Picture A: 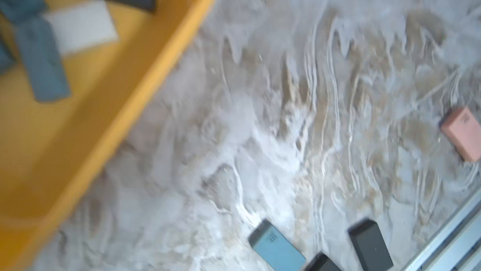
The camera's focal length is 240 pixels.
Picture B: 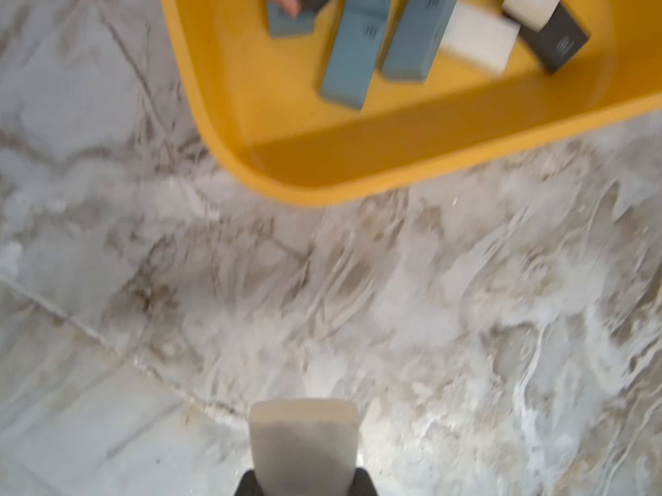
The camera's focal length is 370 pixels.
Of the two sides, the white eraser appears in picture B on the right.
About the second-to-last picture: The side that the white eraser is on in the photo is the left.
